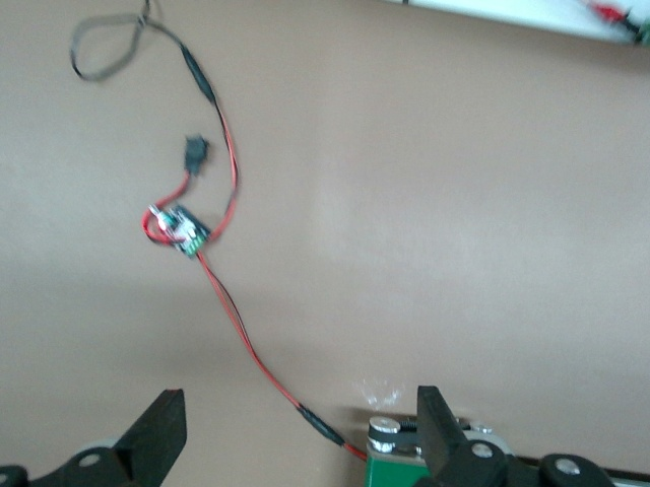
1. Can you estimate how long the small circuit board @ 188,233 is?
53 millimetres.
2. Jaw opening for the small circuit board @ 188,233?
33 millimetres.
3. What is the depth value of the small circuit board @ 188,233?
401 millimetres.
